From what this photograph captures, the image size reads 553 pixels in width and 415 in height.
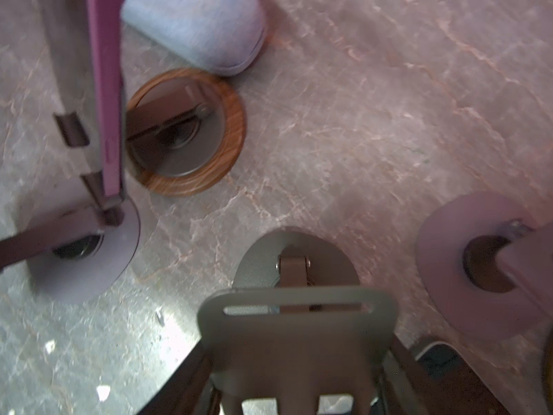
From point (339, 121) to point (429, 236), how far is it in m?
0.096

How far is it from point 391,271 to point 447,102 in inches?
4.74

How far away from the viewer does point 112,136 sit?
10.7 cm

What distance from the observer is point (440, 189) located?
0.493 ft

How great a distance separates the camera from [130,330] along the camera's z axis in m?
0.167

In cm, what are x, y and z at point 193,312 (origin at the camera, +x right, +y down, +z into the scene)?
(-5.4, 6.5, 16.2)

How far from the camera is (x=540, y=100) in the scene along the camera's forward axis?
0.148m

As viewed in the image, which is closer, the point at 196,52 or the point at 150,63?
the point at 196,52

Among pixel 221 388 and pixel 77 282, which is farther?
pixel 77 282

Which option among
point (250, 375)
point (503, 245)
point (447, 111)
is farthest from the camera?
point (447, 111)

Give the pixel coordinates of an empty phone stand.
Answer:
[343, 323]

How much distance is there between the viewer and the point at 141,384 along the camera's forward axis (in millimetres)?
160

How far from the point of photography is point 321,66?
0.573 feet

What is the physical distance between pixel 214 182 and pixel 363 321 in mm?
134

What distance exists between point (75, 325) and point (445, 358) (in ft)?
0.780

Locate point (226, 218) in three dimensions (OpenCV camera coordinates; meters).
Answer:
(-0.034, 0.007, 0.168)

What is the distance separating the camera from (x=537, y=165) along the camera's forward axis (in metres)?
0.143

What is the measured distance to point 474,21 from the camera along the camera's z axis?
163 mm
